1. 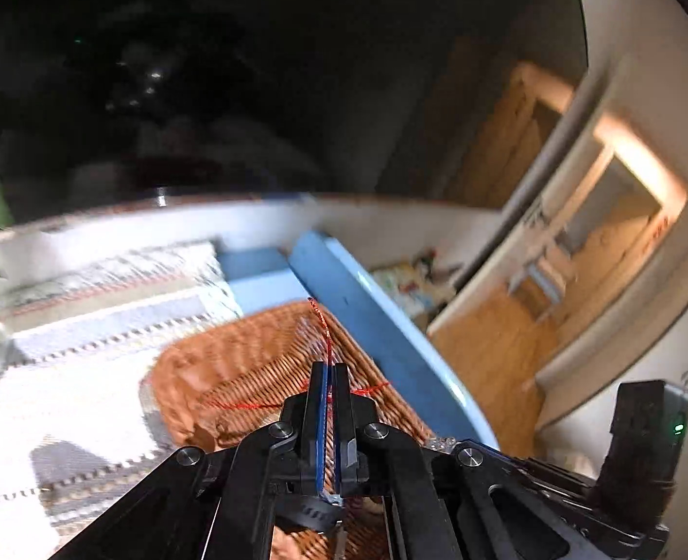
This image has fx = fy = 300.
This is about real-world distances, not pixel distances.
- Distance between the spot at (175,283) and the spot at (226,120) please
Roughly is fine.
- 24 centimetres
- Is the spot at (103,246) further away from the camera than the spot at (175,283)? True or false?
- False
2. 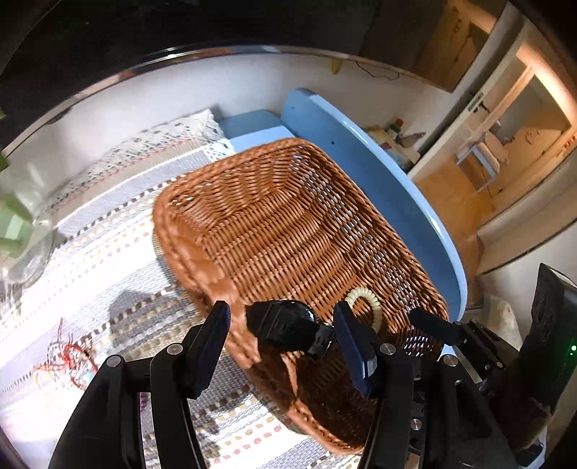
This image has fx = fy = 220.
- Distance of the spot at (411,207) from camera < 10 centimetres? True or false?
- False
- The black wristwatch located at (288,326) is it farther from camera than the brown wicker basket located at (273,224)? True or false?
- False
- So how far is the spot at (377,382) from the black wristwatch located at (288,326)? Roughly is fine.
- 9 centimetres
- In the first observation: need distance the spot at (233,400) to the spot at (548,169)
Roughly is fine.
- 154 centimetres
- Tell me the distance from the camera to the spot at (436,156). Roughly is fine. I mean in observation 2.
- 117 centimetres
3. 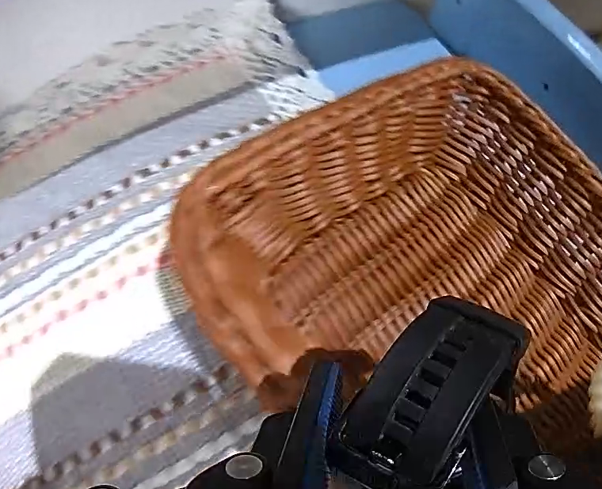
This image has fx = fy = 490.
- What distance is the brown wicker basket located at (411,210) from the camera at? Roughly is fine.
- 27 centimetres
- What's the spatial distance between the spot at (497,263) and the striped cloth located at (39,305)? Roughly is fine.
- 27 centimetres
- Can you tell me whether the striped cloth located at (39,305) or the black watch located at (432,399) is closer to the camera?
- The black watch
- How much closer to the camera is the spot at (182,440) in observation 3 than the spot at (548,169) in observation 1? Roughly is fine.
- 89 centimetres
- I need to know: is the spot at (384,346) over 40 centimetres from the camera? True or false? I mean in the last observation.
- False
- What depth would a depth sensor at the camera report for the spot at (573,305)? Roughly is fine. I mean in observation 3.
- 24 centimetres
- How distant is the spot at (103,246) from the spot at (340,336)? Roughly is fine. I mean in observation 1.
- 30 centimetres
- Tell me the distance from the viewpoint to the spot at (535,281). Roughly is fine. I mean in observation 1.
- 261 centimetres
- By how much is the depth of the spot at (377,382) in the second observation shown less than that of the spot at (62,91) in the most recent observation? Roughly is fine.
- 24 centimetres
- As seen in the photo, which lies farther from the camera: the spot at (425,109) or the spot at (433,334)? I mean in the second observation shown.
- The spot at (425,109)
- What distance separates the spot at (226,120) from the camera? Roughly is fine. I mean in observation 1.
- 17 centimetres
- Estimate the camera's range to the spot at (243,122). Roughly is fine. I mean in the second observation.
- 33 centimetres
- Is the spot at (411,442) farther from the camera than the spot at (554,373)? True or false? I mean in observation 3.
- False
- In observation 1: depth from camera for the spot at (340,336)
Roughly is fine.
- 31 centimetres
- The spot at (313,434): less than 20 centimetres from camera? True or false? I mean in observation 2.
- True
